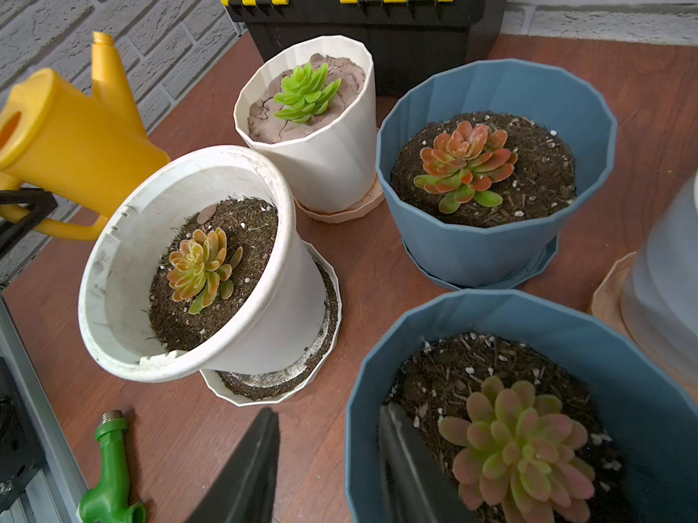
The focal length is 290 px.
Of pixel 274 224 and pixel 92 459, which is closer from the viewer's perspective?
pixel 274 224

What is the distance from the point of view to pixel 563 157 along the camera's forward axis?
20.9 cm

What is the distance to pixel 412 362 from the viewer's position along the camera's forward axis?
19.3 cm

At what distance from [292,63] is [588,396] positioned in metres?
0.352

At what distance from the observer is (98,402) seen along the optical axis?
32.9 cm

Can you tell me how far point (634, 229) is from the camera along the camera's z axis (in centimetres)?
26.4

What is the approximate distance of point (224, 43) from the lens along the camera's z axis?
696 millimetres

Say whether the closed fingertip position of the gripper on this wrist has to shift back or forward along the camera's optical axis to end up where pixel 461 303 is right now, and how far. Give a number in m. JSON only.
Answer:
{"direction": "forward", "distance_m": 0.065}

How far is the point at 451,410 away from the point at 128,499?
0.312m

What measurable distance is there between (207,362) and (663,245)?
25.9 cm

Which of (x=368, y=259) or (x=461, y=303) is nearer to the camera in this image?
(x=461, y=303)

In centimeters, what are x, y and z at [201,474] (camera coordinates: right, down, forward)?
(-13.9, 18.6, 26.8)

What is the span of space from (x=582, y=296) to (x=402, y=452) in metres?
0.253

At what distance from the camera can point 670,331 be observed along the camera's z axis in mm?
188

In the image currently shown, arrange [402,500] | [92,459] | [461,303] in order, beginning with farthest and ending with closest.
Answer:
[92,459] > [461,303] > [402,500]

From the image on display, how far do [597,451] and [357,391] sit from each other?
127 mm

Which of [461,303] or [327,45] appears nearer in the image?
[461,303]

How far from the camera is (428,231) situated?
186 millimetres

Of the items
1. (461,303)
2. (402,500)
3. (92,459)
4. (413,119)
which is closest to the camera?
(402,500)

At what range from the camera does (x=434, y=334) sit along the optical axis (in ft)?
0.624

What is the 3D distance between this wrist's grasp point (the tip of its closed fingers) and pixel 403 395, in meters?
0.099

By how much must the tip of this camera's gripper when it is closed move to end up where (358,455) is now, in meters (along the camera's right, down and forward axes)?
(0.010, 0.038, 0.047)

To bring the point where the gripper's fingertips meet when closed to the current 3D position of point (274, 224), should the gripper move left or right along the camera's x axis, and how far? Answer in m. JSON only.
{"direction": "left", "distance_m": 0.058}

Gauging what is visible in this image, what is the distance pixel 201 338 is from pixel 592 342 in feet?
0.772

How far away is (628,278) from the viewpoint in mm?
220

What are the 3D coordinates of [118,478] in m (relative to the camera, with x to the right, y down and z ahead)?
(-0.220, 0.193, 0.268)

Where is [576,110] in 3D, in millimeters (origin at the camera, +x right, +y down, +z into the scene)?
(149, -93, 202)
